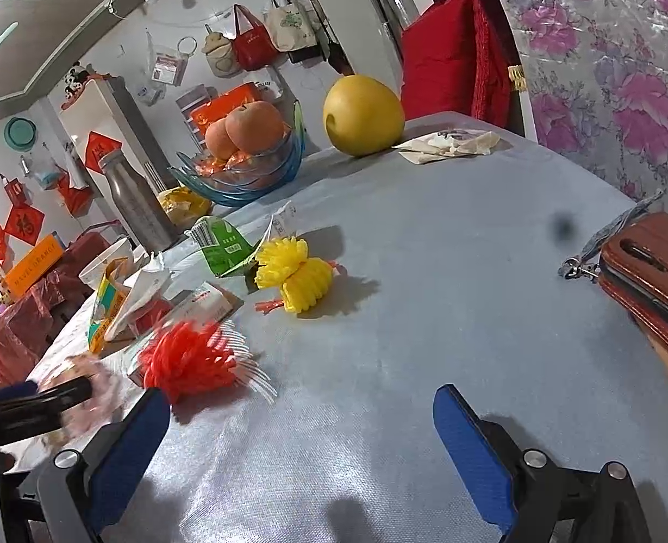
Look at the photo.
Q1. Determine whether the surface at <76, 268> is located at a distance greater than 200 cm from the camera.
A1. No

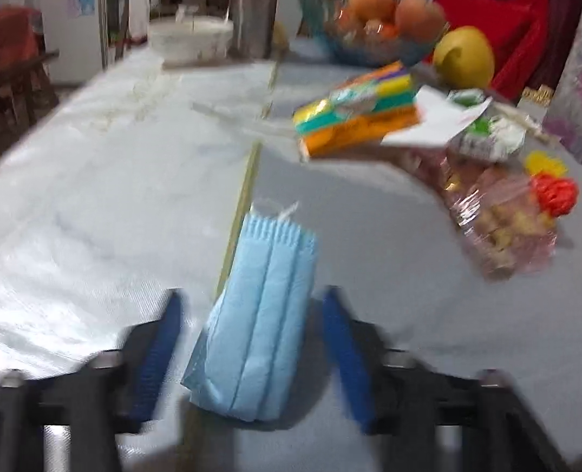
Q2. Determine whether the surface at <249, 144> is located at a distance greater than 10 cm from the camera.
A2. Yes

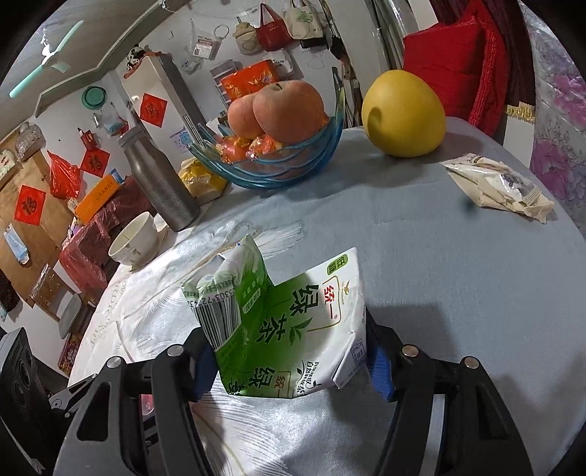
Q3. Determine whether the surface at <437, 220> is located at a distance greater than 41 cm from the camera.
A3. No

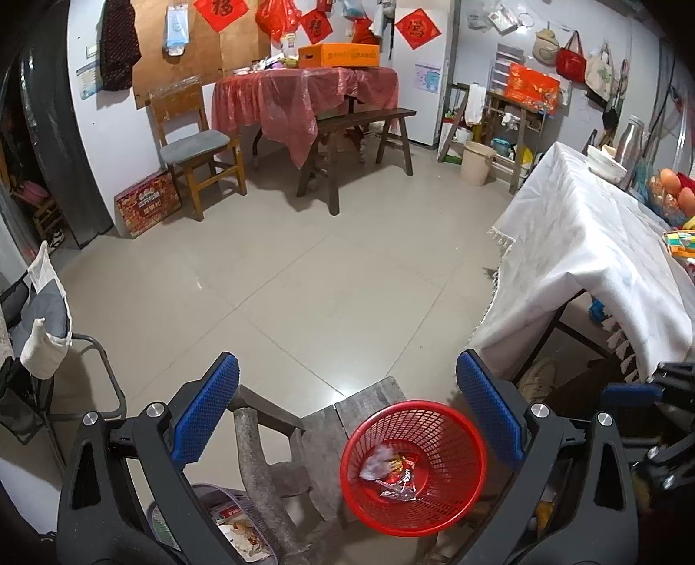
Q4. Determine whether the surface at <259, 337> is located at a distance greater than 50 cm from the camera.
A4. Yes

